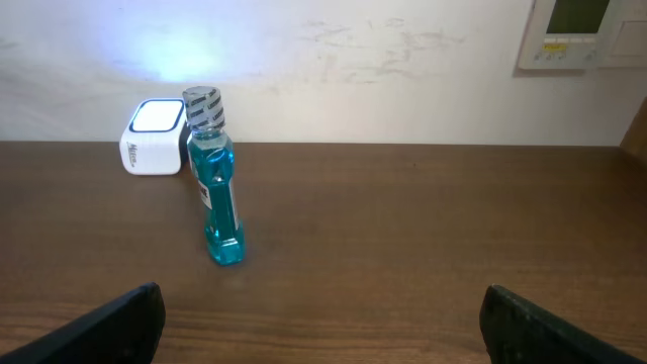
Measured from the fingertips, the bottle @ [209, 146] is 8.5 in away.
